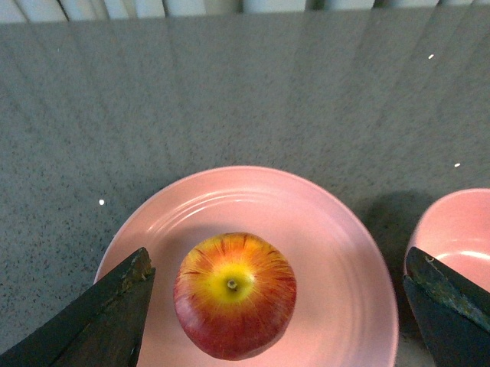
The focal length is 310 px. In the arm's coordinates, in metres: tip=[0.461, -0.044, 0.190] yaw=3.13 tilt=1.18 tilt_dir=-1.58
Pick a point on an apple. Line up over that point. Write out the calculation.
Apple: at (233, 294)
Spot straight below the gripper: (257, 311)
Gap right in the image: about -0.013 m
Gap up in the image: about 0.008 m
Image right, in the arm's axes = (cos(yaw), sin(yaw)) = (cos(3.13), sin(3.13)) = (-1.000, 0.012)
Image up, in the arm's axes = (-sin(yaw), cos(yaw)) = (-0.012, -1.000)
Move = gap right * image right + gap up * image up = -0.013 * (-1.000, 0.012) + 0.008 * (-0.012, -1.000) = (0.013, -0.008) m
New position = tip + move = (0.461, -0.044) + (0.013, -0.008) = (0.474, -0.052) m
Distance to move = sqrt(0.013^2 + (-0.008)^2) = 0.015 m
Lined up before moving (within 0.02 m)? 0.015 < 0.02, so yes
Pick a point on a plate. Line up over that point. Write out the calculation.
Plate: at (337, 251)
Spot straight below the gripper: (257, 311)
Gap right in the image: about 0.065 m
Gap up in the image: about 0.061 m
Image right, in the arm's axes = (cos(yaw), sin(yaw)) = (cos(3.13), sin(3.13)) = (-1.000, 0.012)
Image up, in the arm's axes = (-sin(yaw), cos(yaw)) = (-0.012, -1.000)
Move = gap right * image right + gap up * image up = 0.065 * (-1.000, 0.012) + 0.061 * (-0.012, -1.000) = (-0.066, -0.060) m
New position = tip + move = (0.461, -0.044) + (-0.066, -0.060) = (0.395, -0.104) m
Distance to move = sqrt((-0.066)^2 + (-0.060)^2) = 0.089 m
Lined up before moving (within 0.02 m)? 0.089 >= 0.02, so no
